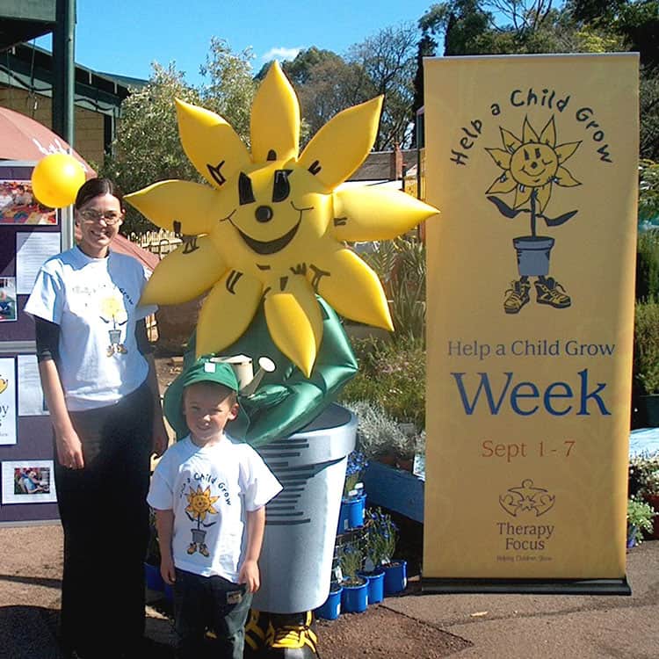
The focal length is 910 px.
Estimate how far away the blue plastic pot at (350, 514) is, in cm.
403.1
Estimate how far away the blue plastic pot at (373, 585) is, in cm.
406.2
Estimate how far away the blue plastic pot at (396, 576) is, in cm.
419.5
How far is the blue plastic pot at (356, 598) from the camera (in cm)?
395.1
